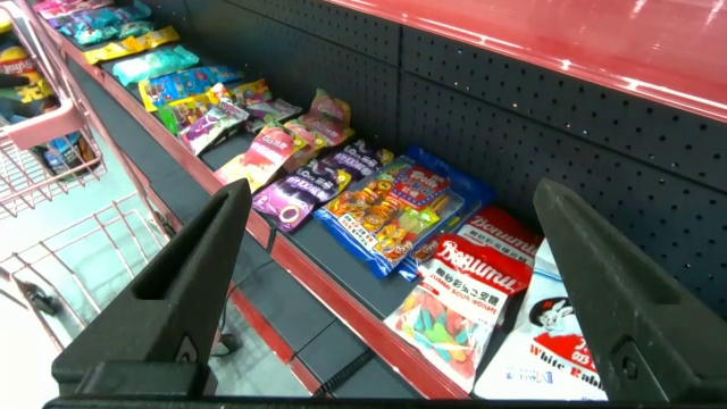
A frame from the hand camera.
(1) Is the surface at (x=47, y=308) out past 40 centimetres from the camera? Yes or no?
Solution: Yes
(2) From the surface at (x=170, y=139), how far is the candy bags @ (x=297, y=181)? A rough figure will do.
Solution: 35 centimetres
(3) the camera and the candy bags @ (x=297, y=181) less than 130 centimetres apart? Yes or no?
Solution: Yes
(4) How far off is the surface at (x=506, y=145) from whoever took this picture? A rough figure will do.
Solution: 57 centimetres
